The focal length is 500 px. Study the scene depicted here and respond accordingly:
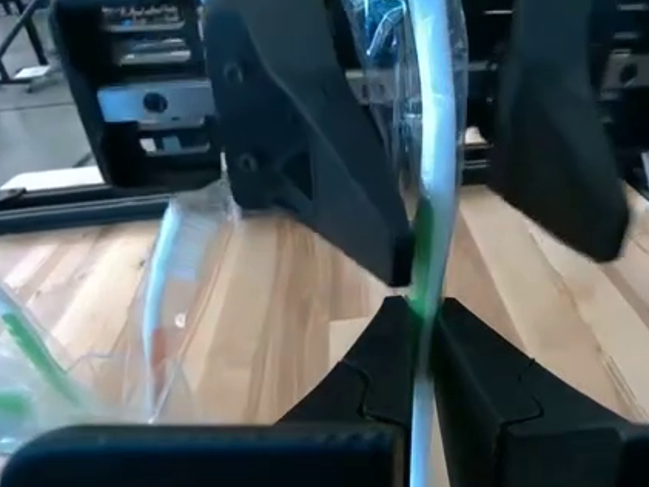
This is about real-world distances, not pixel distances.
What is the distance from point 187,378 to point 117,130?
243 mm

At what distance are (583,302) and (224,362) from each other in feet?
0.885

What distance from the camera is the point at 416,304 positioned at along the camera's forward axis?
0.315 feet

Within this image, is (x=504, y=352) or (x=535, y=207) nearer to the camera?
(x=504, y=352)

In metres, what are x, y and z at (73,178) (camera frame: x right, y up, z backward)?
(-0.330, 0.087, -0.692)

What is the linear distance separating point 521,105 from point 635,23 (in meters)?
0.057

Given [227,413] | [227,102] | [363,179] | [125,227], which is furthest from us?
[125,227]

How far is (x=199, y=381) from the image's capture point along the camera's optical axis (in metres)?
0.353

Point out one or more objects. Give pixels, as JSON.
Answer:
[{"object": "green wrapped toothbrush", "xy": [426, 145]}]

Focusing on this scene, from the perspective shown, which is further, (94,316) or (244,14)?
(94,316)

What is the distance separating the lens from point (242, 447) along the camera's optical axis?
0.036 metres

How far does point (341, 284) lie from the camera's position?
1.398ft

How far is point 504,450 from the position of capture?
56 millimetres

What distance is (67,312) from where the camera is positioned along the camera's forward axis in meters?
0.449

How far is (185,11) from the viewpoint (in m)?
0.138

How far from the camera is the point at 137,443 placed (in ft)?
0.119

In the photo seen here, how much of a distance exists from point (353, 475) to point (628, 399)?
1.035 feet

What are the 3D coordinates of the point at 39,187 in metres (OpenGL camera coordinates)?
(-0.357, 0.071, -0.661)
